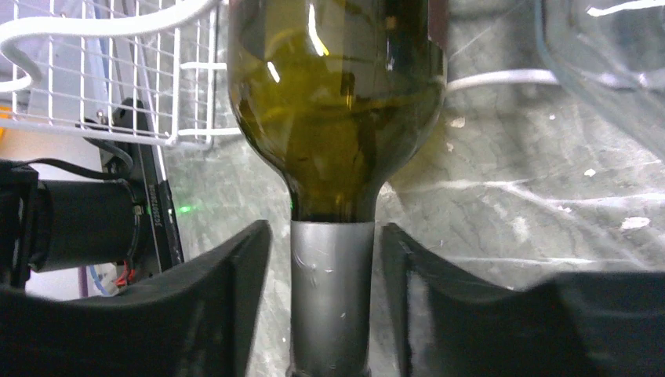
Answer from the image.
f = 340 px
In this picture, how far from the camera is point column 156, row 79? Report lengths in cm. Digits only. 27.8
For this image, determine the depth of the wine bottle at column 337, row 118. Report lengths in cm. Digits only. 9.6
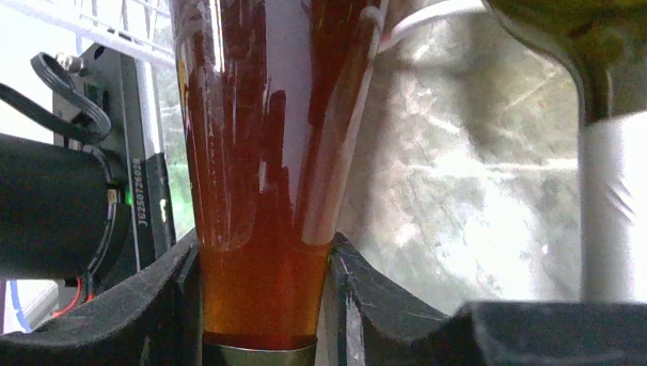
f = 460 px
In this picture, how far from the camera is point column 535, row 105? Report lengths in cm. Digits only. 12.9
For this image, determine the depth of point column 8, row 208. Report lengths in cm. Digits only. 16.9
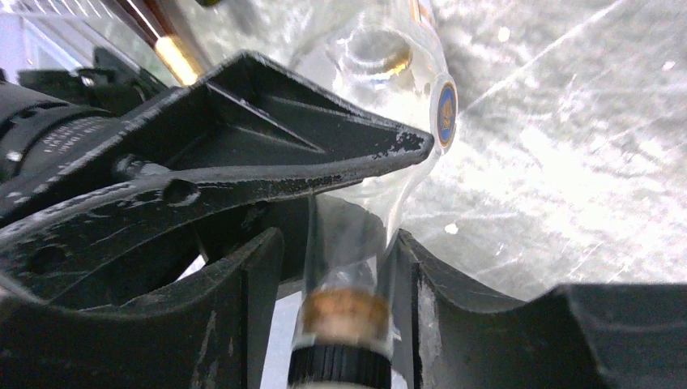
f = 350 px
In this picture, how far from the camera is point column 96, row 112? Report lengths in cm. Digits only. 14.8
For this image, determine the depth of point column 199, row 195. Report lengths in cm. Digits only. 10.2
